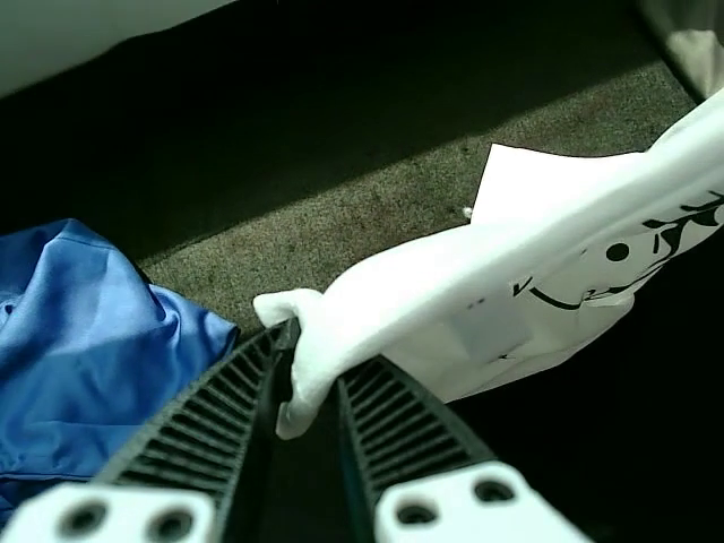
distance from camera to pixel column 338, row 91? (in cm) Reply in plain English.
Roughly 45.5 cm from the viewpoint.
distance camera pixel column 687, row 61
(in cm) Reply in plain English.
Its depth is about 39.1 cm.
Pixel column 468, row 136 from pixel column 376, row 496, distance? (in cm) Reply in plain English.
37.2 cm or so.
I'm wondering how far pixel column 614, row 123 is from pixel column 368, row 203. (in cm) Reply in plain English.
Close to 19.6 cm.
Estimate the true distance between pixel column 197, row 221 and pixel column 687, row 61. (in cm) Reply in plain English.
Just about 40.7 cm.
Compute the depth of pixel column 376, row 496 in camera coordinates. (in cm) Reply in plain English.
I'd say 8.0 cm.
